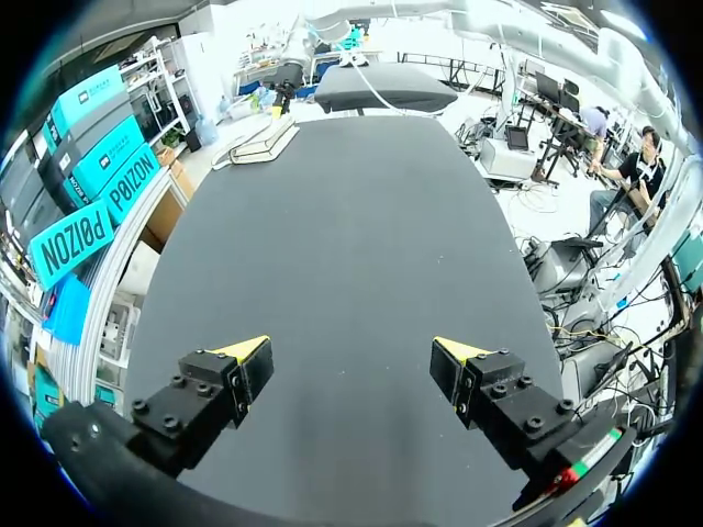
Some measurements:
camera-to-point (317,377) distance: 245 mm
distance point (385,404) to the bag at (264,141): 581 mm
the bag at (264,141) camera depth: 486 mm
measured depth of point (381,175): 445 mm
